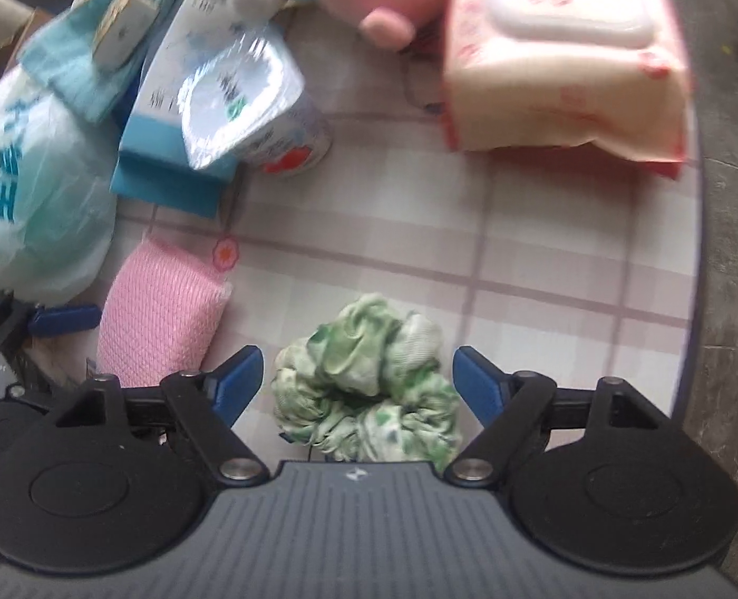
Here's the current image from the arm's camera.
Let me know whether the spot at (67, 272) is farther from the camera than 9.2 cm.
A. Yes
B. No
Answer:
A. Yes
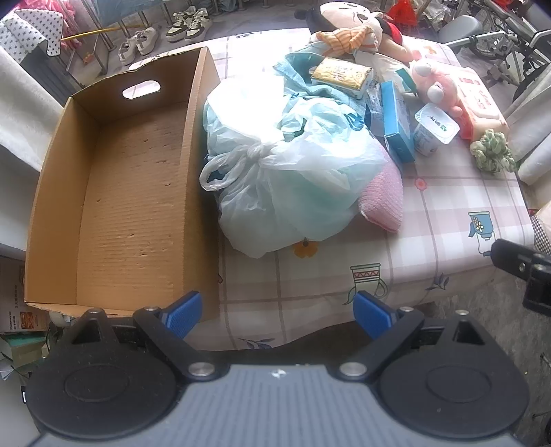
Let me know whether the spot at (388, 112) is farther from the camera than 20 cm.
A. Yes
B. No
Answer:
A. Yes
